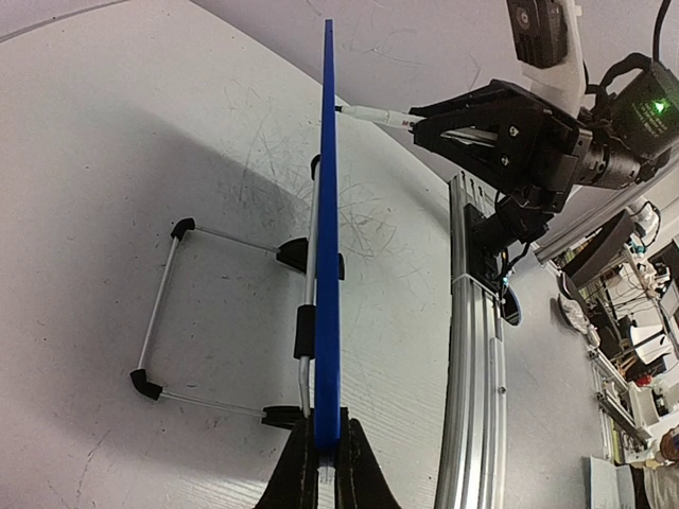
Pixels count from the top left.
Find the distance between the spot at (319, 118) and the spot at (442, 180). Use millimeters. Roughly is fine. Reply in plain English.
That's roughly 299 mm.

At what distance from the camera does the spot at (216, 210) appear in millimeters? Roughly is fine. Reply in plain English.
It's 343 mm away.

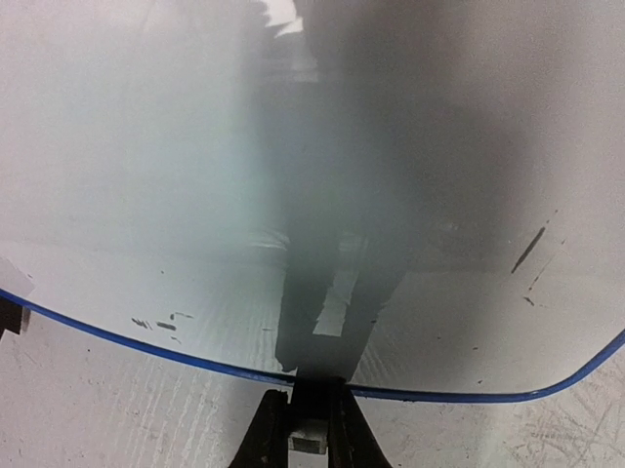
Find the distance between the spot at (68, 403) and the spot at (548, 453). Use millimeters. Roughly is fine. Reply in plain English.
That's roughly 223 mm.

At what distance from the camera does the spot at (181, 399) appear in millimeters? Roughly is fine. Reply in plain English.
It's 120 mm away.

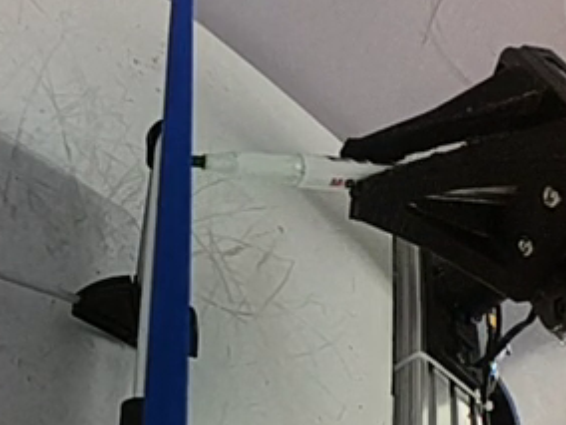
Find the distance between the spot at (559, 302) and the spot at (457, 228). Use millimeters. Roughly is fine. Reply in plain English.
That's roughly 47 mm.

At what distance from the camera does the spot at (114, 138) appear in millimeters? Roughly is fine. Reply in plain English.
It's 457 mm away.

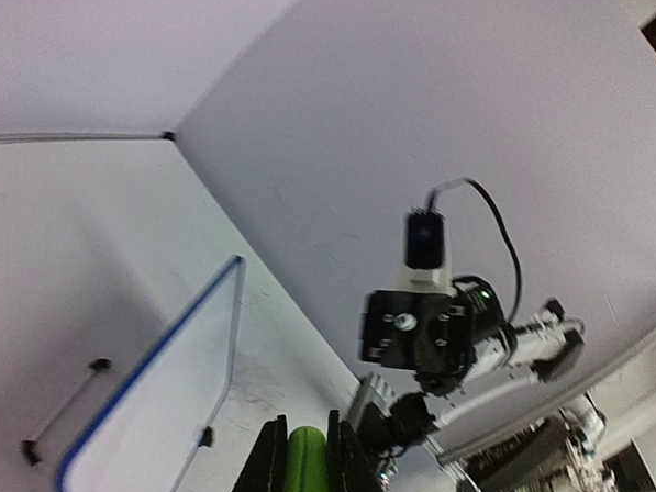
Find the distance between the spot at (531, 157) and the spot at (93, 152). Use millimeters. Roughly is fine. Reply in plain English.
That's roughly 809 mm.

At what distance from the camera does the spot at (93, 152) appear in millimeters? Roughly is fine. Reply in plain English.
It's 561 mm away.

